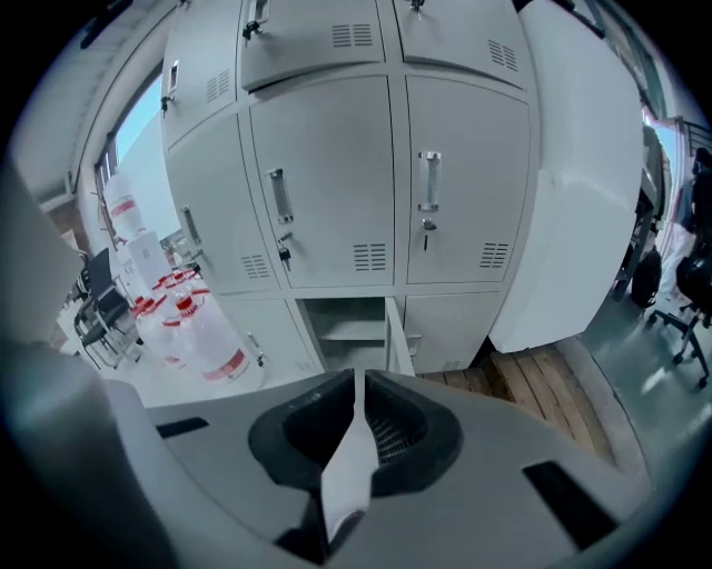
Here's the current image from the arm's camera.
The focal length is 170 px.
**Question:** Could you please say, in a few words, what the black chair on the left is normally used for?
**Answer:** Sitting on

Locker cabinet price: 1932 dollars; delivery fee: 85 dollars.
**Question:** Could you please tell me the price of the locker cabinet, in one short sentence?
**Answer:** The locker cabinet costs 1932 dollars.

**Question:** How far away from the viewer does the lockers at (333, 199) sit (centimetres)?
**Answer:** 30.8

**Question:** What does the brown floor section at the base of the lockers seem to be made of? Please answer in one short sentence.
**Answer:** It seems to be made of wooden planks.

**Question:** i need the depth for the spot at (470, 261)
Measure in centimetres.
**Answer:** 35.5

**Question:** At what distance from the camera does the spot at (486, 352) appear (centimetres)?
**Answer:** 49.7

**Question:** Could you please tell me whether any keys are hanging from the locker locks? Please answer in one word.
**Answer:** Yes

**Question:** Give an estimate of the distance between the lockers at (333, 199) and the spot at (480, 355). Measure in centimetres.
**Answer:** 70.7

